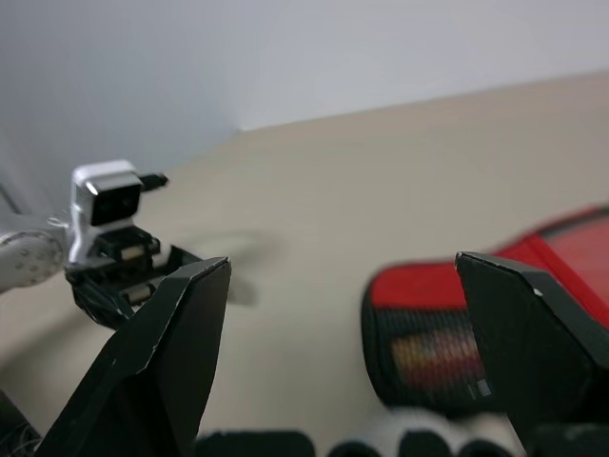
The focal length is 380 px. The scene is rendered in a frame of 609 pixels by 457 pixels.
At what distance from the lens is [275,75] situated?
83.6 centimetres

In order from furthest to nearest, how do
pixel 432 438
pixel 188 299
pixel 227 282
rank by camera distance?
pixel 227 282 → pixel 188 299 → pixel 432 438

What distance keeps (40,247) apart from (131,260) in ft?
0.296

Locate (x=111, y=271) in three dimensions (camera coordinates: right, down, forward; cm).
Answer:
(-14.7, 3.4, 29.2)

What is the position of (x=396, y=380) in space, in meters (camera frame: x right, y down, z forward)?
(0.053, 0.083, 0.204)

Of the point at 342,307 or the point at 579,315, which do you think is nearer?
the point at 579,315

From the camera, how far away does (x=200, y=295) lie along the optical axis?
0.079m

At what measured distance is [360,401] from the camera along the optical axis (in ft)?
0.697

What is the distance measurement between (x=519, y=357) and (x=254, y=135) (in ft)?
2.743

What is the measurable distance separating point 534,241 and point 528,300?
0.222 metres

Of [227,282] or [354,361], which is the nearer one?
[227,282]

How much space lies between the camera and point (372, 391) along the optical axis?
0.705 feet

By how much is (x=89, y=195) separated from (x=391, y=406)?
0.251m

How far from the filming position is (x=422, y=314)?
0.236 metres

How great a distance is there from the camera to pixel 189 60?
892 mm

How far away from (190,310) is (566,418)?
0.068 m

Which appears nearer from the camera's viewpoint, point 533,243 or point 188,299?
point 188,299

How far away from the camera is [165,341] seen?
63 mm

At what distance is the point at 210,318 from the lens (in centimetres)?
8.5

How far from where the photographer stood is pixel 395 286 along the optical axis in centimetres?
26.6

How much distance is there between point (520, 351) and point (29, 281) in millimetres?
389

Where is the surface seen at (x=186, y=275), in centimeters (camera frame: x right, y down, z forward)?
(-2.5, 1.0, 8.1)

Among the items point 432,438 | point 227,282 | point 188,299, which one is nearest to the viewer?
point 432,438
